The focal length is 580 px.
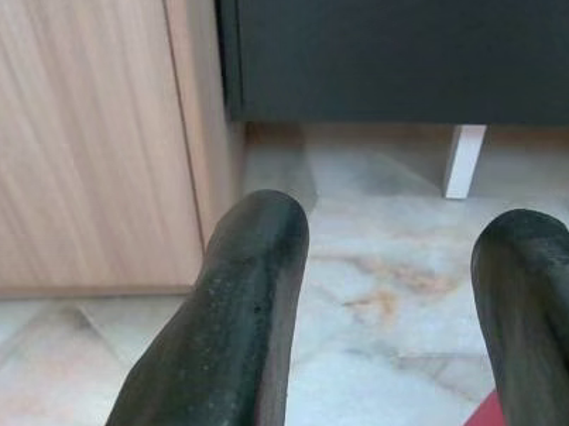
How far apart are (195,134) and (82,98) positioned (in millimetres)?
106

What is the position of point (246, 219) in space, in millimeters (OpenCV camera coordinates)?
(-6, 1, 96)

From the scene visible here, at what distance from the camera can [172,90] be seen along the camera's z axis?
540mm

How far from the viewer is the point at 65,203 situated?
0.64 m

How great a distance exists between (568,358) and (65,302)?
84.3cm

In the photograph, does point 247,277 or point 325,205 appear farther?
point 325,205

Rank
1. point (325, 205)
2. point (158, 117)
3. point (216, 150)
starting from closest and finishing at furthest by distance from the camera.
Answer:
point (158, 117) < point (216, 150) < point (325, 205)

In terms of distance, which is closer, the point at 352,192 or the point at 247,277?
the point at 247,277

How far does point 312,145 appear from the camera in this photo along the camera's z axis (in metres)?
1.11

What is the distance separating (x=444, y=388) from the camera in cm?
72.3

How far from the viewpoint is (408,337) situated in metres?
0.78

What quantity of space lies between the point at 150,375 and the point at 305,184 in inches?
38.06

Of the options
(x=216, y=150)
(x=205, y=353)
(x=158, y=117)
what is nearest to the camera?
(x=205, y=353)

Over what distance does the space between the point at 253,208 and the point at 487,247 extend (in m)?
0.04

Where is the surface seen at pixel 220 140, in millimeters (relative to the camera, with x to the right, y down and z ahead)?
(-76, -88, 708)

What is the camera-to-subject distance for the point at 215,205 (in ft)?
2.21

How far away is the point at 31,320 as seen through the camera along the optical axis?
31.86 inches

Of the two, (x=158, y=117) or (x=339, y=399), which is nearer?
(x=158, y=117)

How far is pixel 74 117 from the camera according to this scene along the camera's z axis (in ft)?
1.85

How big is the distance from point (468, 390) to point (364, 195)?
0.40 m

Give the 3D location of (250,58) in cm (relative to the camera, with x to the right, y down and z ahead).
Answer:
(-4.1, -18.8, 70.3)

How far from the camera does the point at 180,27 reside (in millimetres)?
497

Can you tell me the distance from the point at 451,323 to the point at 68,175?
52.9 cm
